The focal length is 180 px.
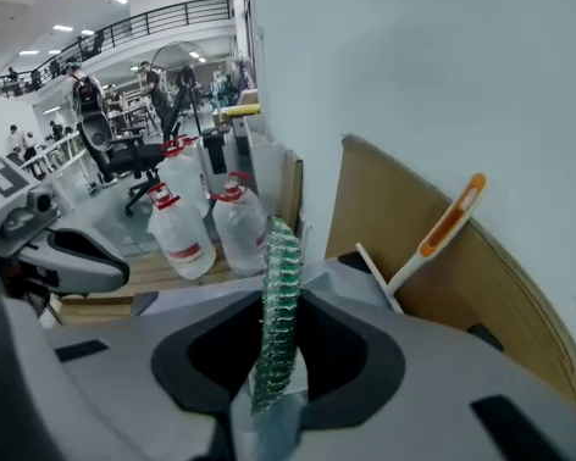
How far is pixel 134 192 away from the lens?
1.527 m

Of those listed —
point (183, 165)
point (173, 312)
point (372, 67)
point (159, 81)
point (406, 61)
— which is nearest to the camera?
point (173, 312)

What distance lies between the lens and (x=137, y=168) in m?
1.112

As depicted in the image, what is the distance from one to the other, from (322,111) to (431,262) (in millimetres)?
506

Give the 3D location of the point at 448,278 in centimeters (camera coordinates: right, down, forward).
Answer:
(22.1, 7.4, 21.0)

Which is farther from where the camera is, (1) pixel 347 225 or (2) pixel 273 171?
(2) pixel 273 171

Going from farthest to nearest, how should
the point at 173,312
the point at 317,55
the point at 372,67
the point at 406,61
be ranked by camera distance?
the point at 317,55 → the point at 372,67 → the point at 406,61 → the point at 173,312

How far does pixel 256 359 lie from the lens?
0.330 ft

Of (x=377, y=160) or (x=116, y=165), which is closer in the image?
(x=377, y=160)

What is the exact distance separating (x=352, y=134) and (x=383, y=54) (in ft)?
0.628

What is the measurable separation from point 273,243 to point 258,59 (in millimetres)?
1940

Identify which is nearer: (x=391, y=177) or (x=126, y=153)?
(x=391, y=177)

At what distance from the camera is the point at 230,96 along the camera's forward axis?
3.349m

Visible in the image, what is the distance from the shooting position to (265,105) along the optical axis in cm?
137.8

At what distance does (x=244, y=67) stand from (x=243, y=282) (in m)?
4.621

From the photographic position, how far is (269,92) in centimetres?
117.7

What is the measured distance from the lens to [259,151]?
95.4 cm

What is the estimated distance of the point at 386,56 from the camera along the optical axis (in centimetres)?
21.2

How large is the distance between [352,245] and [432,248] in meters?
0.284

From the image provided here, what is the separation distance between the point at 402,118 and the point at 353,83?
17.1cm

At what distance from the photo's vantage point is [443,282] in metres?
0.218

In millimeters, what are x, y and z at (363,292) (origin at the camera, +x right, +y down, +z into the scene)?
(141, 119, 335)

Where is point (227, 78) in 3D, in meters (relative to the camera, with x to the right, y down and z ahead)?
(-1.431, -3.507, 3.305)
